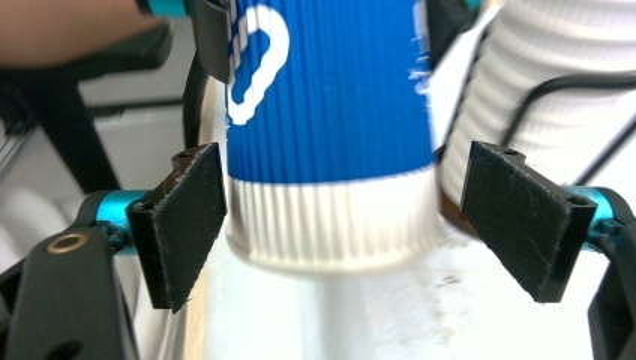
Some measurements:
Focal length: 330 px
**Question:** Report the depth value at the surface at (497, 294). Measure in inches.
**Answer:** 8 in

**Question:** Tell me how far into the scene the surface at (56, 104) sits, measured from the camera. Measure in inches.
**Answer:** 14 in

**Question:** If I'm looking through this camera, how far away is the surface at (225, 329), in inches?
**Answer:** 8 in

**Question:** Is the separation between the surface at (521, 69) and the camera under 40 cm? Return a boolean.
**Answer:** true

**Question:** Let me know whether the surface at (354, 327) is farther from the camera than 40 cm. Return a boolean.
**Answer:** false

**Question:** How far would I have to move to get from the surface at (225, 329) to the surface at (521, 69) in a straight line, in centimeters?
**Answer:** 22 cm

